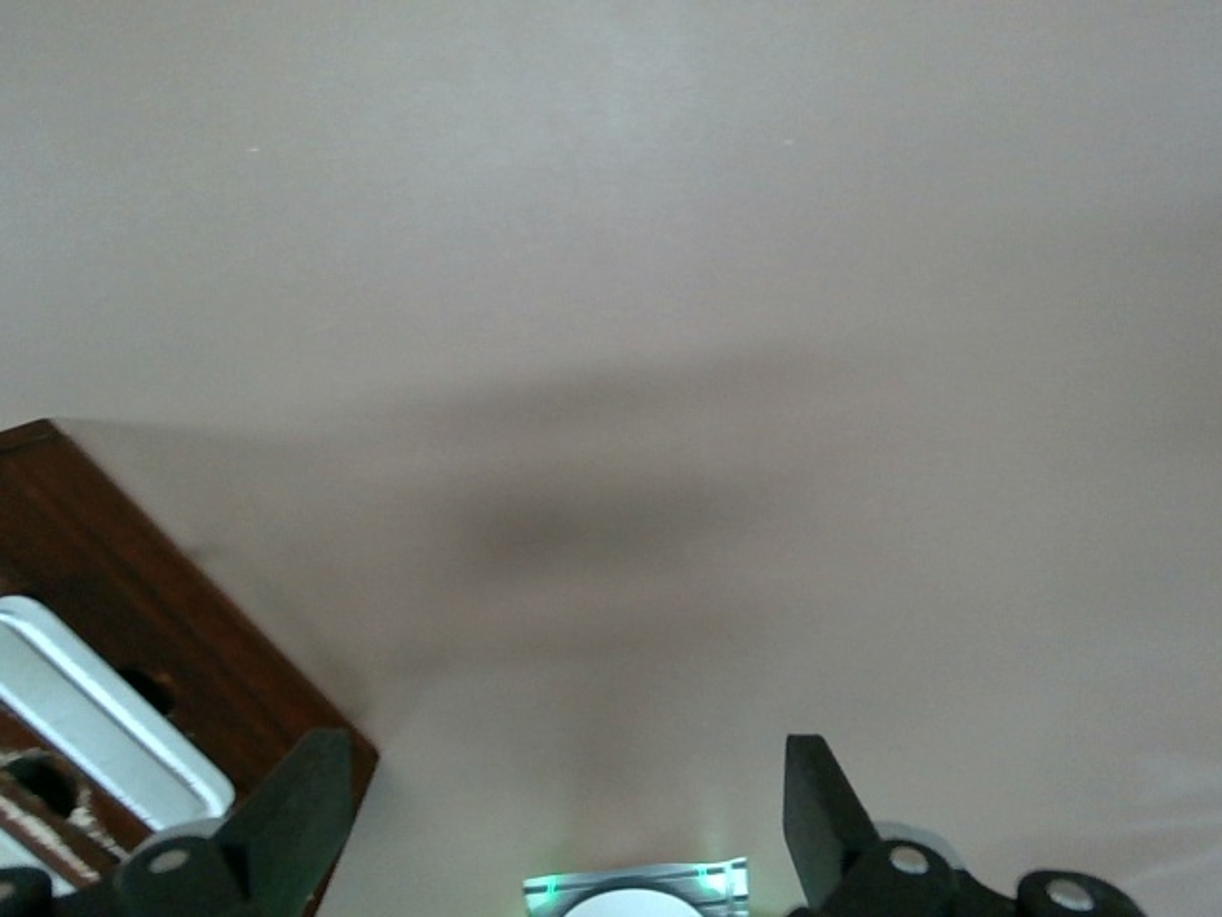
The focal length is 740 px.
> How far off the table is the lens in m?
It's 0.495 m up.
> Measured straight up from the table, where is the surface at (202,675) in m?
It's 0.076 m up.
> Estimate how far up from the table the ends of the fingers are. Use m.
The tips are 0.361 m up.
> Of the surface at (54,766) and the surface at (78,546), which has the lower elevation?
It's the surface at (78,546).
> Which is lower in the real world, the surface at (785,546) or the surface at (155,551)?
The surface at (785,546) is lower.
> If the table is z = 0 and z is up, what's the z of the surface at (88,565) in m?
It's 0.073 m up.
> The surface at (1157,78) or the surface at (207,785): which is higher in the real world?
It's the surface at (207,785).
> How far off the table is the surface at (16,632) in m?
It's 0.155 m up.
